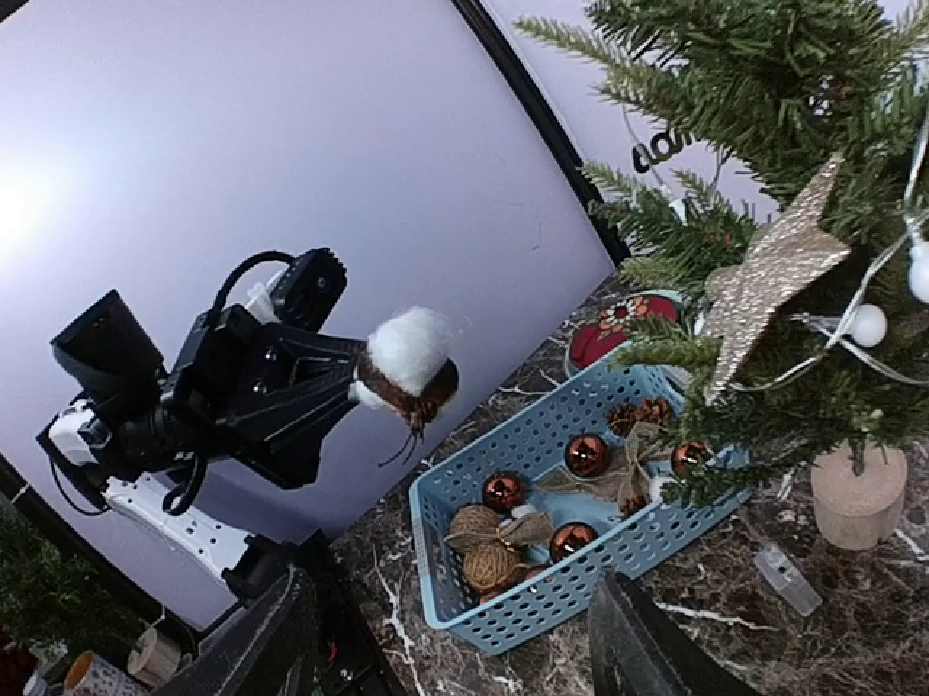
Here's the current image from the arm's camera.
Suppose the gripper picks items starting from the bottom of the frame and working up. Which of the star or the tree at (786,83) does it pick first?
The star.

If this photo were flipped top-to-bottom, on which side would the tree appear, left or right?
Right.

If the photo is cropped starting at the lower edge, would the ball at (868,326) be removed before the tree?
Yes.

